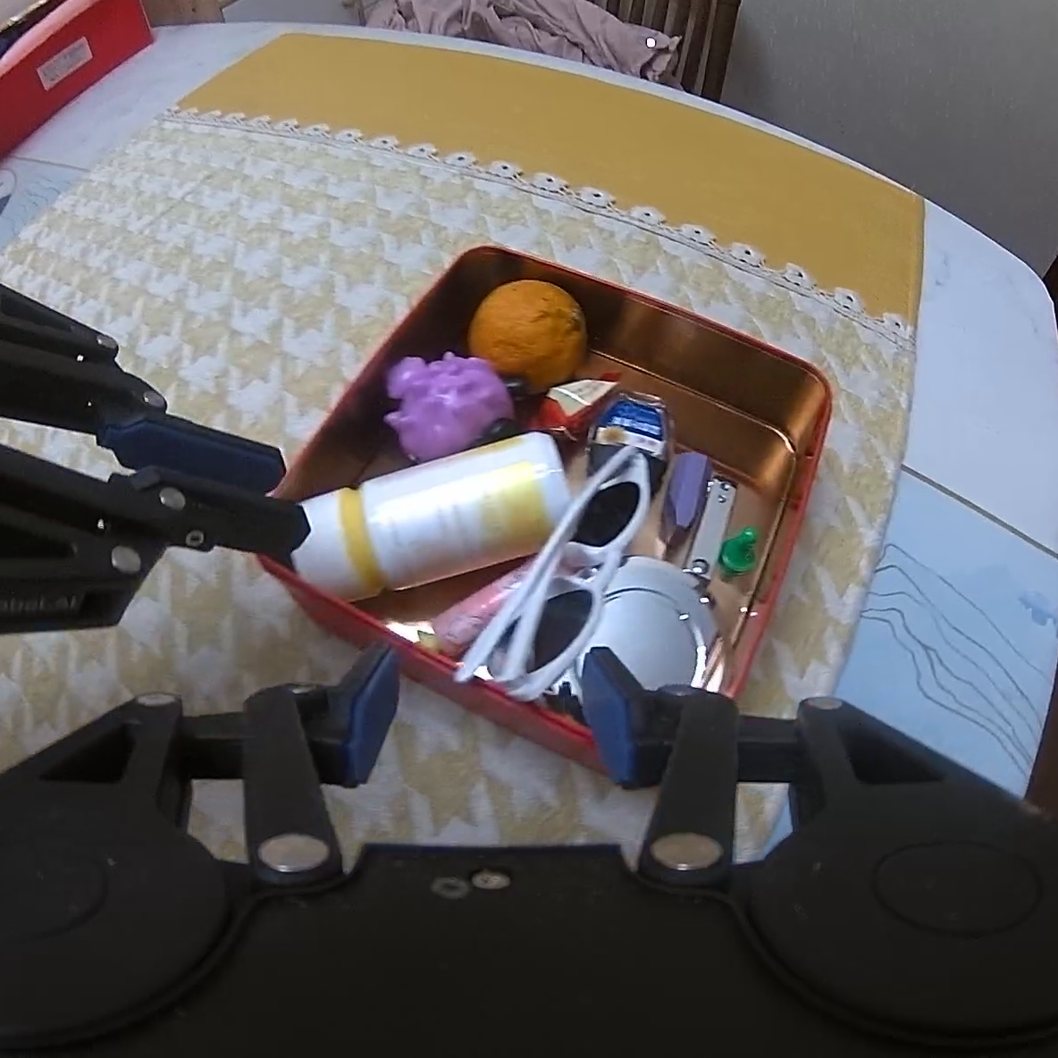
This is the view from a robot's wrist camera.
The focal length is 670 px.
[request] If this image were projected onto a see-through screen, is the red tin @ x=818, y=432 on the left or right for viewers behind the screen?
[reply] left
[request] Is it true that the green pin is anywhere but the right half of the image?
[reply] no
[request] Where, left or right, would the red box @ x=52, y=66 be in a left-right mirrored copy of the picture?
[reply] right
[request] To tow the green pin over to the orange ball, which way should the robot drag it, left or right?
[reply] left
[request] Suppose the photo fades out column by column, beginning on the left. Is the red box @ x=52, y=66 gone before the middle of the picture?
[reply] yes
